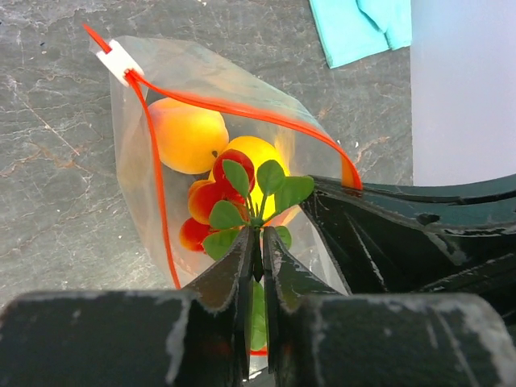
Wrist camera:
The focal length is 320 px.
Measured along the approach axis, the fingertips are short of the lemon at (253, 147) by 13.9 cm.
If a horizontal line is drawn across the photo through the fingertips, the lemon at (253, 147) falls above it.
